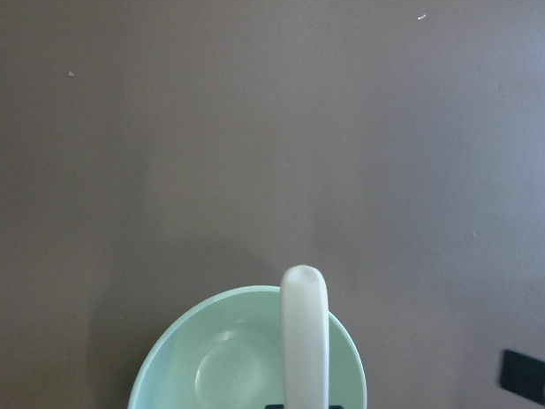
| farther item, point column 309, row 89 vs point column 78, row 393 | Point column 309, row 89. |
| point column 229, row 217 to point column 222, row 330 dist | 78 millimeters. |
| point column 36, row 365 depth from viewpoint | 249 millimeters. |
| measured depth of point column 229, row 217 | 295 millimeters. |
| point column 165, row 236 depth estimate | 280 millimeters. |
